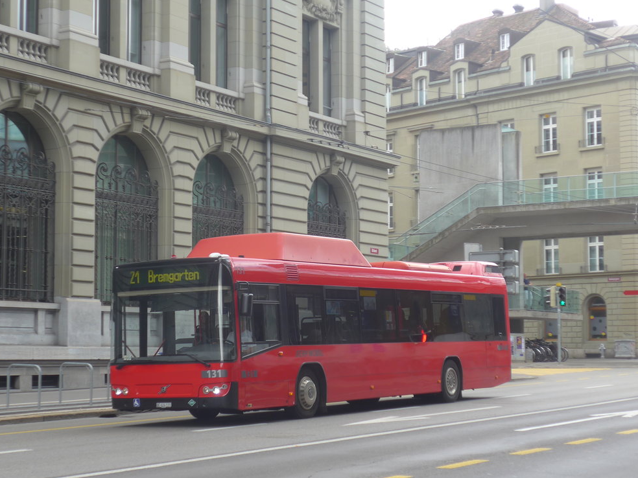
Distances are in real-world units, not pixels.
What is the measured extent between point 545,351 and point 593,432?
35363 millimetres

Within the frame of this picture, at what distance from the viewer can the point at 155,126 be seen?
26817 mm

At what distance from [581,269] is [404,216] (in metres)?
11.9

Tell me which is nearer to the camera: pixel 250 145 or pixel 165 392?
pixel 165 392

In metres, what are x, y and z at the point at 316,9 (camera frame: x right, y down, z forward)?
(-0.08, -7.41, 33.31)

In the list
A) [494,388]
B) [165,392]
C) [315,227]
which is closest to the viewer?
[165,392]

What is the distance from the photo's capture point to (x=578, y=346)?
63007mm

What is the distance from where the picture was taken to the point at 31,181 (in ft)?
78.1

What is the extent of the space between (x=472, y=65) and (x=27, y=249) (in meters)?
50.9

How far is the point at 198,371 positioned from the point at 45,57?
11403 mm

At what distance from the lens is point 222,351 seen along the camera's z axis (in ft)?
51.5

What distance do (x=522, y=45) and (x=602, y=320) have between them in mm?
18526

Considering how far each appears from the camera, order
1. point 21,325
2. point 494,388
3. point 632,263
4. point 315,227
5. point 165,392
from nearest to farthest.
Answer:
1. point 165,392
2. point 21,325
3. point 494,388
4. point 315,227
5. point 632,263

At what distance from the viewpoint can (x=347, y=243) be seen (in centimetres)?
1944

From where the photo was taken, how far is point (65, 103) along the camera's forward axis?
2434 centimetres

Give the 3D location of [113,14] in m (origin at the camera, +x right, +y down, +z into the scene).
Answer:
(-5.28, -5.78, 26.46)

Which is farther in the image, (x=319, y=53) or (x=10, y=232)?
(x=319, y=53)

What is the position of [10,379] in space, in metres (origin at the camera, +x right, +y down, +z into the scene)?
(-6.89, 3.15, 22.81)

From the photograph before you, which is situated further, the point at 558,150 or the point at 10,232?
the point at 558,150

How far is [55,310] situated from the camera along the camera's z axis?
23.9 m

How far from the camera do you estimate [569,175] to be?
212 ft

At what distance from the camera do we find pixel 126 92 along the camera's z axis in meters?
25.7

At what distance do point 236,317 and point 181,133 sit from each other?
41.9 feet
